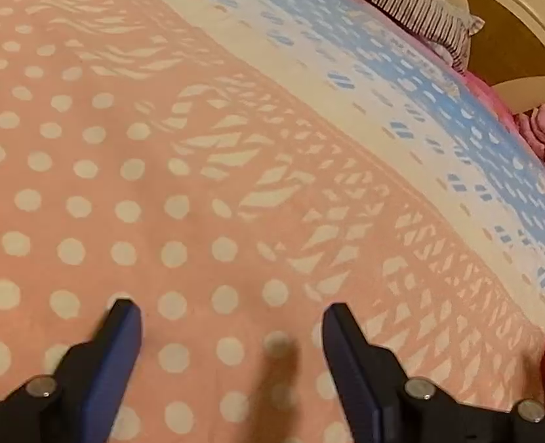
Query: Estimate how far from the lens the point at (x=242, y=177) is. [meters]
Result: That's 0.184 meters.
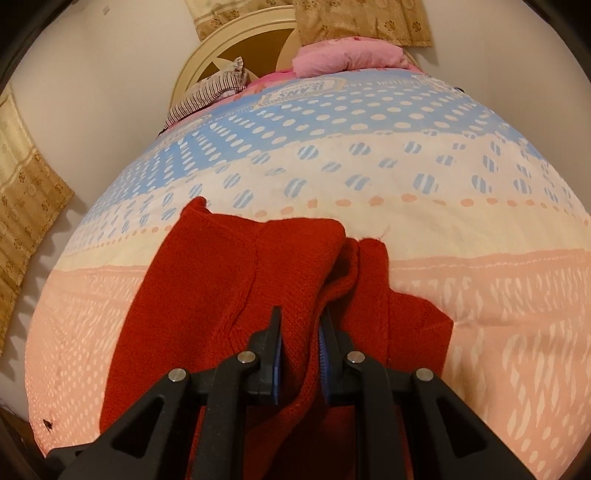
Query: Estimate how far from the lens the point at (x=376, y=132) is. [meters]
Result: That's 0.293 meters.
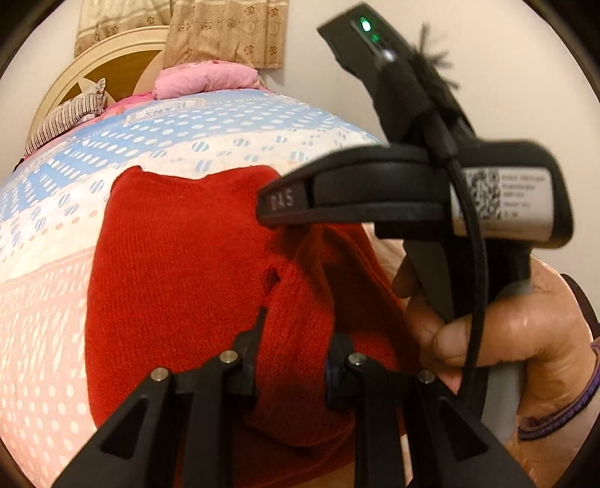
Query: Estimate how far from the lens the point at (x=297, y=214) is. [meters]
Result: That's 0.090 meters.
